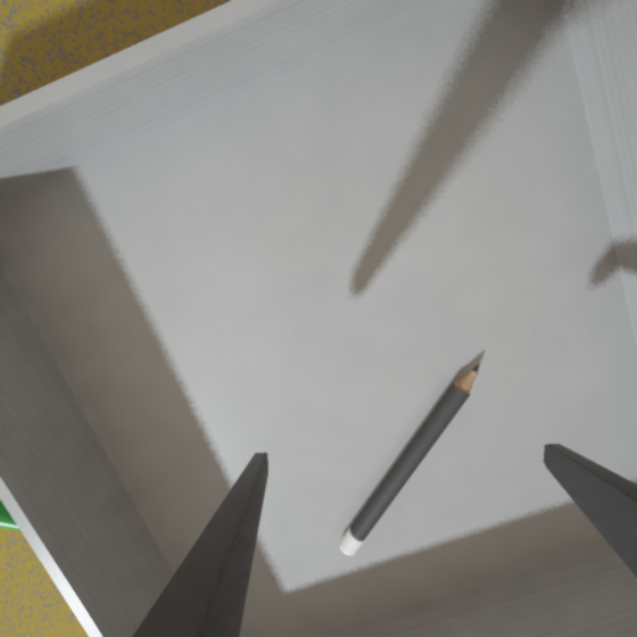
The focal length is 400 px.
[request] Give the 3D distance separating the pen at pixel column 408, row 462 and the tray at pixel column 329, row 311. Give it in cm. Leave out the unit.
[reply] 7.2
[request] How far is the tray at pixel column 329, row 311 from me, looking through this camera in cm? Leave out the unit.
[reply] 16.0
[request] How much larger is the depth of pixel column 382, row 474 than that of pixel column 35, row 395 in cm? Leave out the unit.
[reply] 2.7
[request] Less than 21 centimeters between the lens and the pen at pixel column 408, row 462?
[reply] yes
